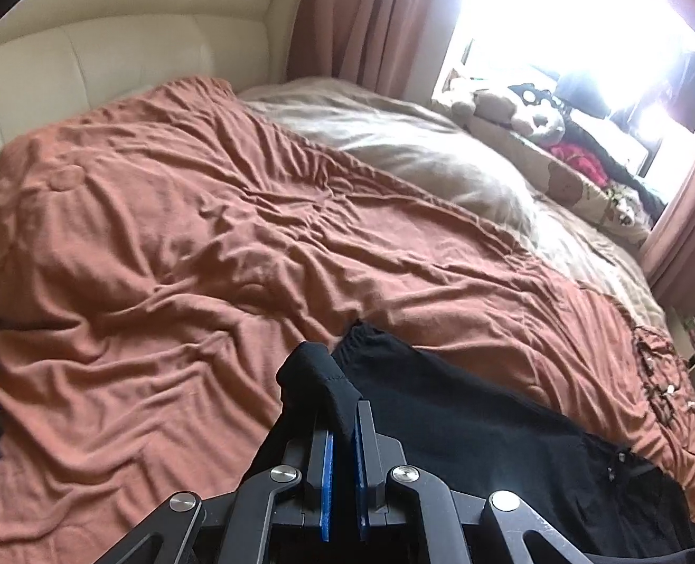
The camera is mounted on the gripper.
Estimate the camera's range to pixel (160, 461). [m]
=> About 0.217 meters.
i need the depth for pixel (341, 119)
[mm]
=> About 777 millimeters.
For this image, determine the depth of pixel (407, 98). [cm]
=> About 113.6 centimeters.
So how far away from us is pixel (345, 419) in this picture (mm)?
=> About 106 millimeters.
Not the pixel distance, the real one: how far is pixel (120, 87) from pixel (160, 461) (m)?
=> About 0.771 meters.
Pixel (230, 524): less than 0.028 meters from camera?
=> Nope.
